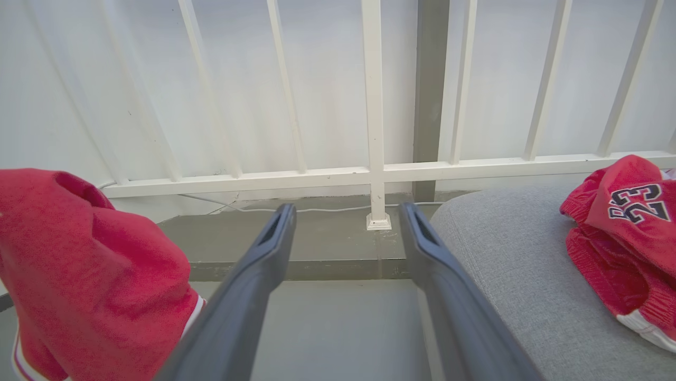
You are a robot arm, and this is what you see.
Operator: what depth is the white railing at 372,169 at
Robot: Approx. 688 millimetres
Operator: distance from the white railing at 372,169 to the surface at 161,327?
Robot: Approx. 562 millimetres
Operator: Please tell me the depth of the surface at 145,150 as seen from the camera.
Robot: Approx. 825 millimetres
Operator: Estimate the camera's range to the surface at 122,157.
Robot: Approx. 787 millimetres
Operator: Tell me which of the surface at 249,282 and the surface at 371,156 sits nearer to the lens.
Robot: The surface at 249,282
